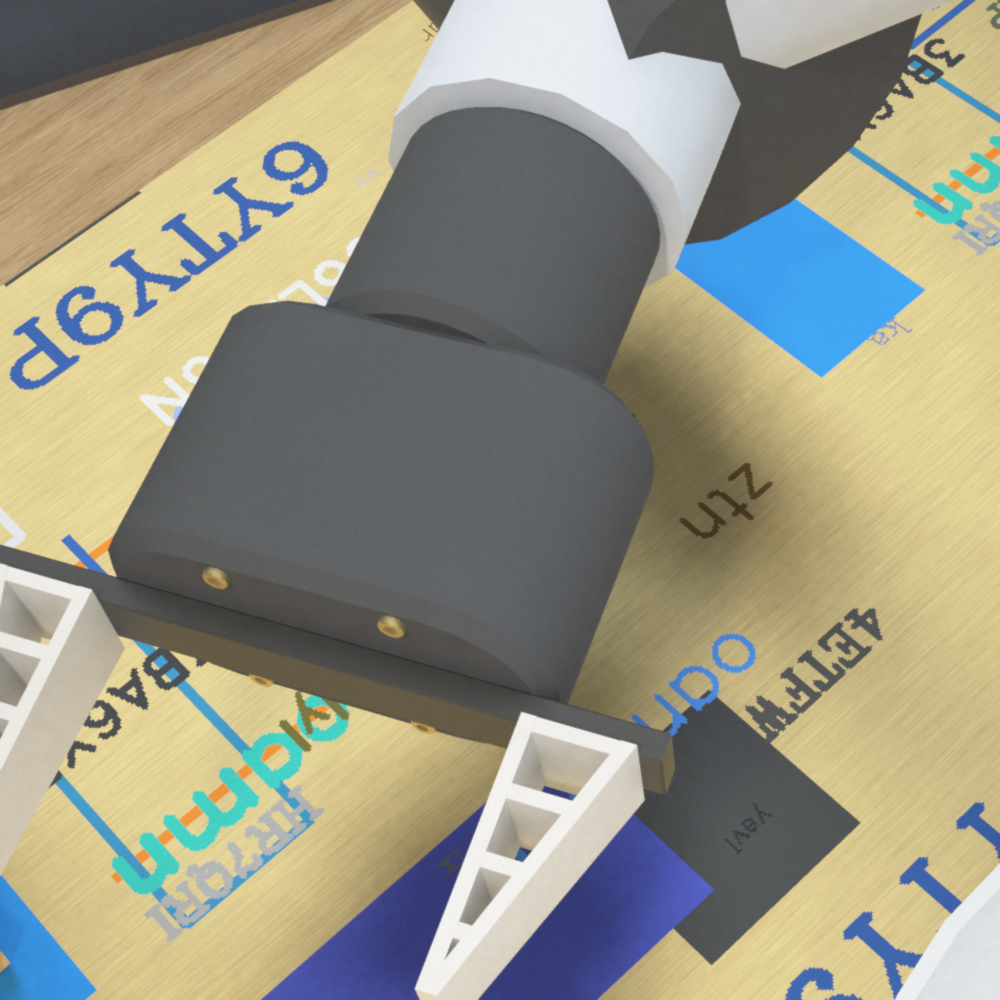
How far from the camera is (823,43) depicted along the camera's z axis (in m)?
0.413

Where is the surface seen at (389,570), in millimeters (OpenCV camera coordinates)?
(-19, 12, 344)

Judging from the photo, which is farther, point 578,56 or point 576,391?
point 578,56

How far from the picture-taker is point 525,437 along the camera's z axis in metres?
0.357

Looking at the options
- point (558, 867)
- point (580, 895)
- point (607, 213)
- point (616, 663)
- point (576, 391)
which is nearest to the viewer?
point (558, 867)

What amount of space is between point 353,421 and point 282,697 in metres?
0.139

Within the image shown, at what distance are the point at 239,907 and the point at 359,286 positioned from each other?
0.512ft

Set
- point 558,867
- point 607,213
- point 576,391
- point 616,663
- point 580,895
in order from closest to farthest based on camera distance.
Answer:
point 558,867, point 576,391, point 607,213, point 580,895, point 616,663

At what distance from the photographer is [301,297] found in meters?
0.552

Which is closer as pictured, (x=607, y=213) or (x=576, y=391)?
(x=576, y=391)

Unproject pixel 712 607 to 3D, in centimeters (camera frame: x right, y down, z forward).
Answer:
(5.2, 2.6, 48.7)

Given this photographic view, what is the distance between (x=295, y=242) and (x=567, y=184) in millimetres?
189

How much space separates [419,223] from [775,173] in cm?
10.8

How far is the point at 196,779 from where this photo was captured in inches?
18.66

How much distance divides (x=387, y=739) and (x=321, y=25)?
1.482m

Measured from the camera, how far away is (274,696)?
0.484 meters

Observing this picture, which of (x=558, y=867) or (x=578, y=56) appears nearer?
(x=558, y=867)

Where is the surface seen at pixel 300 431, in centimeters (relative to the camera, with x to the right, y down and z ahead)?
(-3.6, -1.2, 36.3)

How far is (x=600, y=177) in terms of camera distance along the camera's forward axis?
39.3 cm

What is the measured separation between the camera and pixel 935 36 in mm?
585

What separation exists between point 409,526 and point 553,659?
3.4 cm

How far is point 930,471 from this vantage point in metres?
0.503

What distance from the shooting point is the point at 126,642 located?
0.496 meters
